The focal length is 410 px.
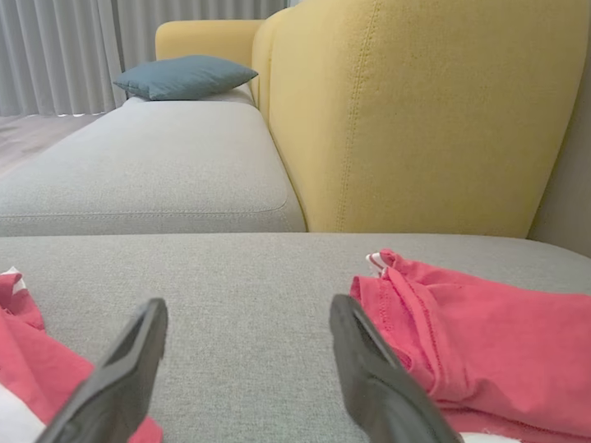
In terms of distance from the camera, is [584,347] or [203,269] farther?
[203,269]

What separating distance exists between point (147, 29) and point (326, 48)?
334.7 cm

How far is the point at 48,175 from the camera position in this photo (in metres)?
0.650

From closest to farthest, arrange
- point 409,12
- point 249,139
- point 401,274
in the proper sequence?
point 401,274
point 409,12
point 249,139

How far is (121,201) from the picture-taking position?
0.601m

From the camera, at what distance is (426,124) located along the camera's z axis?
53.6cm

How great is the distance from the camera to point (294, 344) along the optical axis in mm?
256

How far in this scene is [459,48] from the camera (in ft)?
1.672

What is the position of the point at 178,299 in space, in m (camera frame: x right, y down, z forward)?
(-0.088, 0.058, 0.294)

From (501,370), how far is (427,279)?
0.088 m

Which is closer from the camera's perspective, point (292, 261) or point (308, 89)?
point (292, 261)

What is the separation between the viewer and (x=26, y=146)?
2.365 m

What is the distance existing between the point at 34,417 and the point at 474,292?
25.9 centimetres

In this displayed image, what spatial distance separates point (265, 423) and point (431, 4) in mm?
481

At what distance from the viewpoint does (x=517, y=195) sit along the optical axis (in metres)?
0.593

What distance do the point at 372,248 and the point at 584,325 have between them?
196 mm

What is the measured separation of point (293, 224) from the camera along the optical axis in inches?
25.92

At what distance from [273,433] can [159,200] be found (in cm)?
48.3

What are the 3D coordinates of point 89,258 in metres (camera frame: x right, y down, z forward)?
(-0.193, 0.033, 0.358)

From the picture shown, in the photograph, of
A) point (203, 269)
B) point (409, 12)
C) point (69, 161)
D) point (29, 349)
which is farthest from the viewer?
point (69, 161)

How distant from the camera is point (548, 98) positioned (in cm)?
54.5

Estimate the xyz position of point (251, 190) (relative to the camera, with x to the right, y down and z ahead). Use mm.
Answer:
(-73, -50, 667)

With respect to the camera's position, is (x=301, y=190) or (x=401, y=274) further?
(x=301, y=190)
